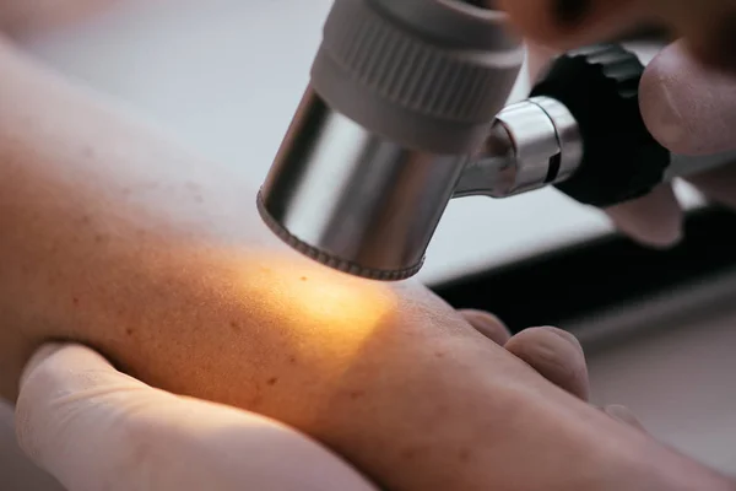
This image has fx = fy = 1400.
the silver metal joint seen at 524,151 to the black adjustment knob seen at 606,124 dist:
0.02m
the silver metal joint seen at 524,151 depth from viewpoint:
0.26m
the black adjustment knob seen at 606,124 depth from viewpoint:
0.28m
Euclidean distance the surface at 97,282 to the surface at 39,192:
0.03m
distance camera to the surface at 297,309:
0.28m
